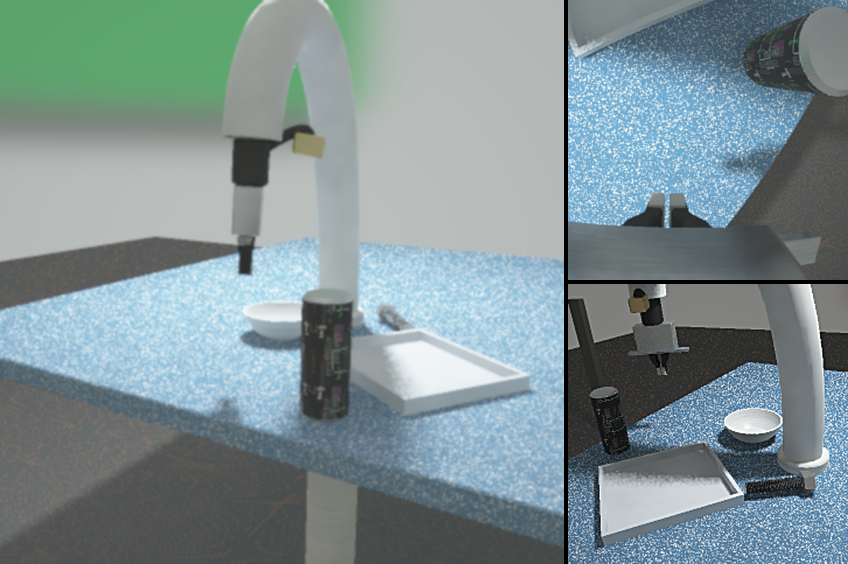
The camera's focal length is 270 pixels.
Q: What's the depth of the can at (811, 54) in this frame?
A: Relative to the camera, the can at (811, 54) sits at a depth of 0.137 meters.
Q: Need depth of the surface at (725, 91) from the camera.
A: The surface at (725, 91) sits 0.270 meters from the camera.
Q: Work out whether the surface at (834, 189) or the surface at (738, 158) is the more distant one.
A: Of the surface at (834, 189) and the surface at (738, 158), the more distant from the viewpoint is the surface at (834, 189).
